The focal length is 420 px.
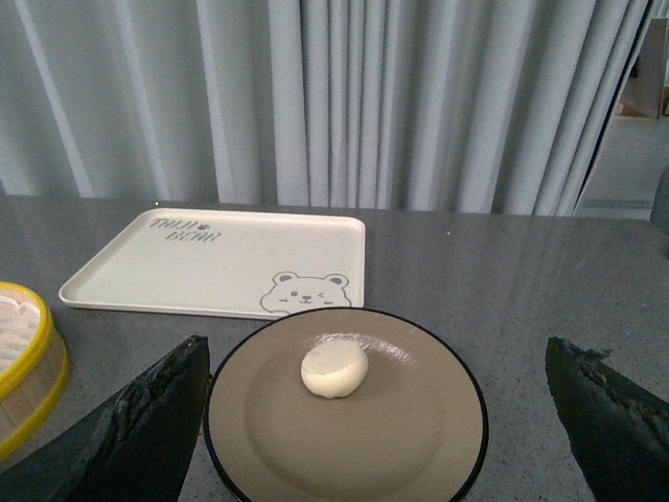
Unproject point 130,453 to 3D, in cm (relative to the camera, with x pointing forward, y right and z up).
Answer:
(6.8, -3.4, -3.3)

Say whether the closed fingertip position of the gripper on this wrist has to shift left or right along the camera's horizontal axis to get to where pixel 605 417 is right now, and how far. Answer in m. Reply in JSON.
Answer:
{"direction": "right", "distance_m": 0.045}

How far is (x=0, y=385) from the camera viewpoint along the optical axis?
313mm

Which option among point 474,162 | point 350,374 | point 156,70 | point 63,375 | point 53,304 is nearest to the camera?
point 350,374

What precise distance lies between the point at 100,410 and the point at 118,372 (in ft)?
1.26

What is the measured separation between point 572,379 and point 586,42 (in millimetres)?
677

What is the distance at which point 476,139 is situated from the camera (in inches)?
27.22

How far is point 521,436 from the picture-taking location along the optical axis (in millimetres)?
350

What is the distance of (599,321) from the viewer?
0.49 metres

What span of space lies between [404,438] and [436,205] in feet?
1.67

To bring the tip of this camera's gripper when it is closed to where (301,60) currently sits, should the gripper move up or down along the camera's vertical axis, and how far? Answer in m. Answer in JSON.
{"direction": "up", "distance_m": 0.318}

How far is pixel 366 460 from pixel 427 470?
46 millimetres

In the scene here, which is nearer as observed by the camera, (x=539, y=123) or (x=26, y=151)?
(x=539, y=123)

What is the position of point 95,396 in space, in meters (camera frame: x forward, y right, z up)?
(0.378, -0.219, -0.129)

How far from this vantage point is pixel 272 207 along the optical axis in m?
0.76

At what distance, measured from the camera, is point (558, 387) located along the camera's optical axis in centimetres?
9.4

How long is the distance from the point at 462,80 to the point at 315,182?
0.29m

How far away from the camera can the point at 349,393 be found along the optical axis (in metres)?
0.38

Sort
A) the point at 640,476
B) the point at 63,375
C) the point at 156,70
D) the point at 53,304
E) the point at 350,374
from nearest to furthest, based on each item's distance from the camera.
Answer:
1. the point at 640,476
2. the point at 350,374
3. the point at 63,375
4. the point at 53,304
5. the point at 156,70

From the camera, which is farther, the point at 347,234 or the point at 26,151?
the point at 26,151

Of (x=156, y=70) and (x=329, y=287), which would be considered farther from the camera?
(x=156, y=70)

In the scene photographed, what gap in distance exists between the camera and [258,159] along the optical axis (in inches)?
29.16

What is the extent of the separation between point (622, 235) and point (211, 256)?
2.179 ft

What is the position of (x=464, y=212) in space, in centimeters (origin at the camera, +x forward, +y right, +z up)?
(76.3, 23.8, 7.9)

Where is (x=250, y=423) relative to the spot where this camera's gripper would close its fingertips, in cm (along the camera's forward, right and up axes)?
(23.8, -7.7, -11.4)

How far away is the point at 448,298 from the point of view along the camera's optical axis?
0.52 m

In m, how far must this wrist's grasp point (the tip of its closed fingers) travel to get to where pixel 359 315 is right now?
0.33
